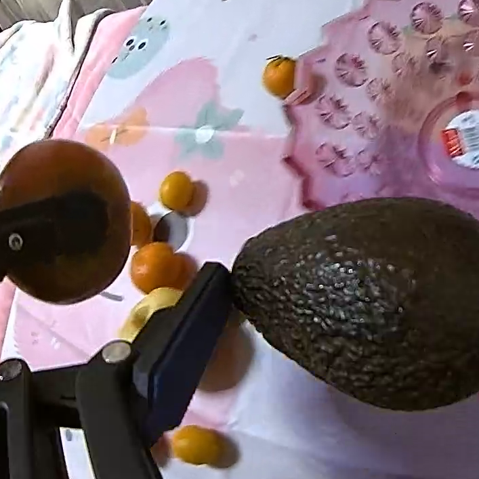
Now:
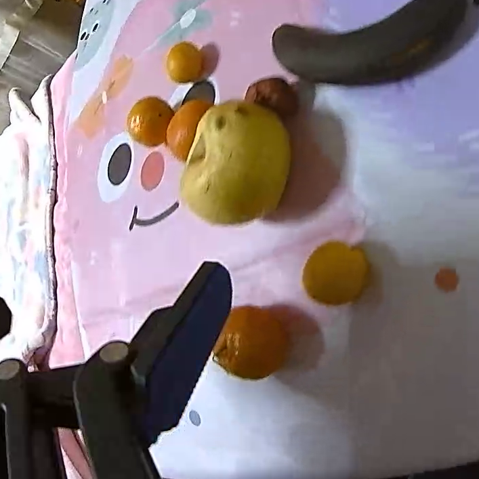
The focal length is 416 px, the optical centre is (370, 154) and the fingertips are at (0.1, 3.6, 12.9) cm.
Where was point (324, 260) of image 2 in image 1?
[192, 435]
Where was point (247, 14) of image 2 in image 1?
[246, 184]
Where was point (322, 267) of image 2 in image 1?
[188, 442]
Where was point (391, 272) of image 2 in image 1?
[231, 465]
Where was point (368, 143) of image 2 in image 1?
[263, 381]
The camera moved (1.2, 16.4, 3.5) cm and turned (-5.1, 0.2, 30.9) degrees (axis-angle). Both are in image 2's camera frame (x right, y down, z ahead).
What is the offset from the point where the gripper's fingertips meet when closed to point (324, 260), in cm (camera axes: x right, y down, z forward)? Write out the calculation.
Match in image 1: (192, 435)
Lens distortion: too large to triangulate
Depth by eye ≈ 20.6 cm
Right of the camera ≈ -2.4 cm
Down from the camera ≈ 5.4 cm
Offset = (right, down, depth) − fingertips = (-2.4, 5.4, 20.6) − (0.1, 3.6, 12.9) = (-2.5, 1.8, 7.7) cm
Would the fingertips close on that exact spot? no
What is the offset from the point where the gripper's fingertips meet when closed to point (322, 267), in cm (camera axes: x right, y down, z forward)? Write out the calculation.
Match in image 1: (188, 442)
Lens distortion: too large to triangulate
Depth by eye ≈ 20.5 cm
Right of the camera = (x − centre x) × depth / focal length = (322 − 370) × 20.5 / 416 = -2.4 cm
Down from the camera = (y − centre y) × depth / focal length = (267 − 154) × 20.5 / 416 = 5.6 cm
Offset = (right, down, depth) − fingertips = (-2.4, 5.6, 20.5) − (0.1, 3.6, 12.9) = (-2.5, 2.0, 7.6) cm
Would the fingertips close on that exact spot? no
